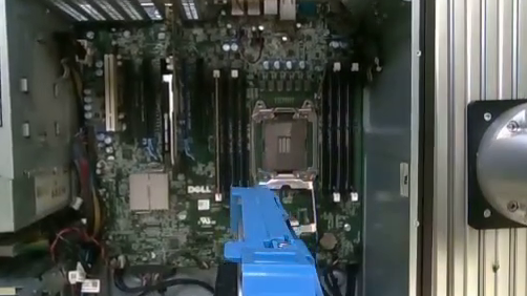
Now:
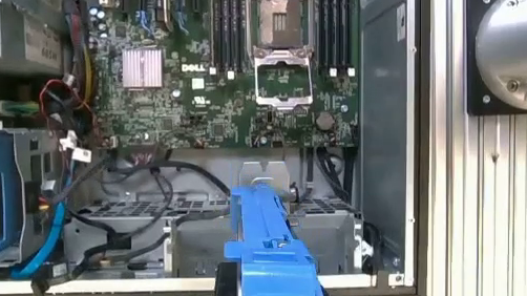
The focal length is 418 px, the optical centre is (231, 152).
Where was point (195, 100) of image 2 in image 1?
[201, 220]
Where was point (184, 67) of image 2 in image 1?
[190, 189]
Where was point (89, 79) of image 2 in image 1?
[98, 217]
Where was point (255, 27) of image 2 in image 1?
[260, 150]
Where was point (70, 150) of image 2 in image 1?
[79, 284]
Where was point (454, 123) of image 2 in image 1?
[454, 237]
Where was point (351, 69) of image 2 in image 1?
[354, 194]
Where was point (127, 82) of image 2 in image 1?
[134, 205]
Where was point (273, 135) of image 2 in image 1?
hidden
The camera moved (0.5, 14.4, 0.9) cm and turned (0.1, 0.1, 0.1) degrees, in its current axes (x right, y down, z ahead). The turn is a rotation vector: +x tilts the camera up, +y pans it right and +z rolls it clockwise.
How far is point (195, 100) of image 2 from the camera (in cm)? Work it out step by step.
Match in image 1: (201, 220)
Lens distortion: small
Without the rotation = (201, 220) rotated by (-0.1, -0.1, -0.1) degrees = (200, 221)
Parallax in y = 221 - 100 = 121 px
Pixels from centre = 221 - 152 = 69 px
Depth = (focal length * move down - pixels from centre * move ahead) / parallax = (418 * 14.4 - 69 * 0.9) / 121 = (6019.2 - 62.1) / 121 = 5957.1 / 121 = 49.2 cm
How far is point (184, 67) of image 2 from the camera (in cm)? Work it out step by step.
Match in image 1: (190, 189)
Lens distortion: small
Without the rotation = (190, 189) rotated by (-0.1, -0.1, -0.1) degrees = (189, 190)
Parallax in y = 190 - 67 = 123 px
Pixels from centre = 190 - 152 = 38 px
Depth = (focal length * move down - pixels from centre * move ahead) / parallax = (418 * 14.4 - 38 * 0.9) / 123 = (6019.2 - 34.2) / 123 = 5985 / 123 = 48.7 cm
